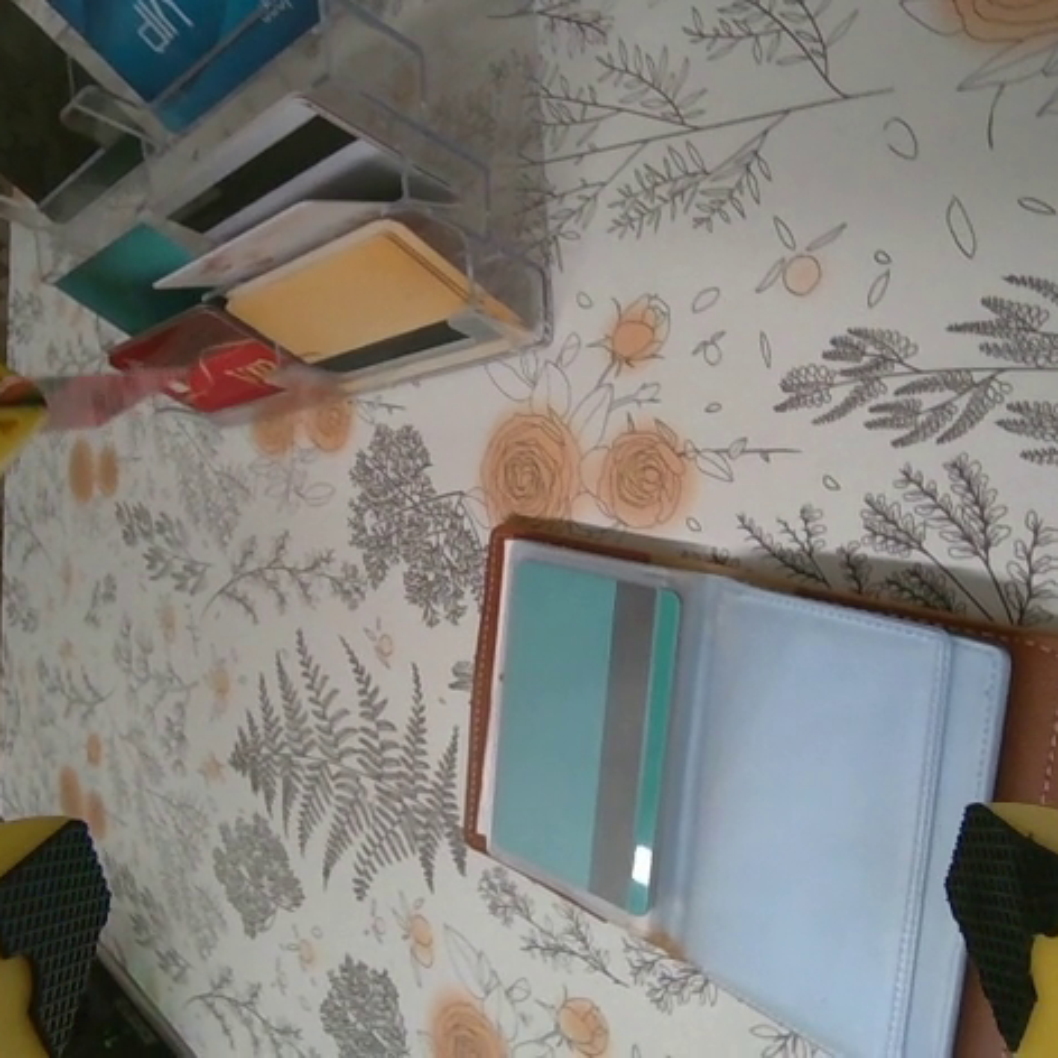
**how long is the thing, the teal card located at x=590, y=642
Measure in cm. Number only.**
8.8

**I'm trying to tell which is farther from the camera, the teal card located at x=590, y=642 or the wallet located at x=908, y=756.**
teal card

